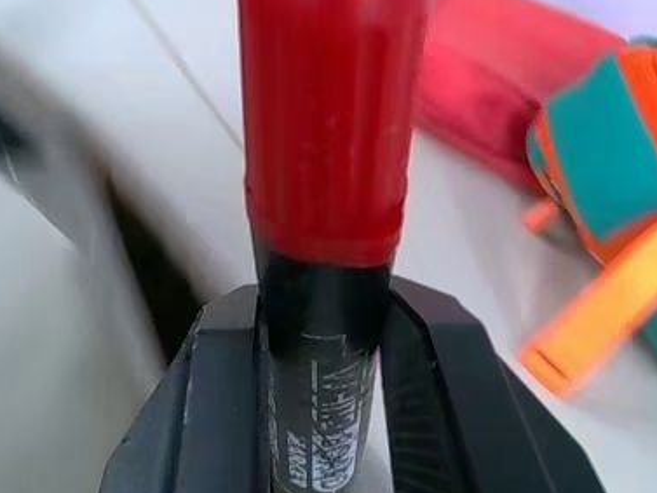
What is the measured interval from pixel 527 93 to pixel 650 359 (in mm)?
198

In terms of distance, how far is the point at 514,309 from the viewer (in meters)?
0.38

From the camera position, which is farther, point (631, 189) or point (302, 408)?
point (631, 189)

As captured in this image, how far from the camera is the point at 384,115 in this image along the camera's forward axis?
7.2 cm

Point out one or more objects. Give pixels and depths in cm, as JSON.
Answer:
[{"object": "rounded red cap", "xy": [328, 183], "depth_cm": 7.4}]

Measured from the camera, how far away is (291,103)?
70 mm

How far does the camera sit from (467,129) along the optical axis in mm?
482

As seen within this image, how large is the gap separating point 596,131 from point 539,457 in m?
0.37

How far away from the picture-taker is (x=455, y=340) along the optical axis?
77 mm

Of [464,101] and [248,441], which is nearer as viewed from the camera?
[248,441]

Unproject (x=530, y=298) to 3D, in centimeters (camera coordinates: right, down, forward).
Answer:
(11.2, 2.9, 38.8)

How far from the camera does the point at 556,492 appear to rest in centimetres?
6.3

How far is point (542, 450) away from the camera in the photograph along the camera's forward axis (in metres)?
0.07

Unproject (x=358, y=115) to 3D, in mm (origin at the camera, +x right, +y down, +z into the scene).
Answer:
(3, -13, 70)

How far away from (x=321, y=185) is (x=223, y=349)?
21 mm

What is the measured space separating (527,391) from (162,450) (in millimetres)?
37

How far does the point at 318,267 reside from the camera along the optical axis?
81 millimetres

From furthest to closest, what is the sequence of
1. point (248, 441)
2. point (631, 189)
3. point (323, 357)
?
point (631, 189)
point (323, 357)
point (248, 441)
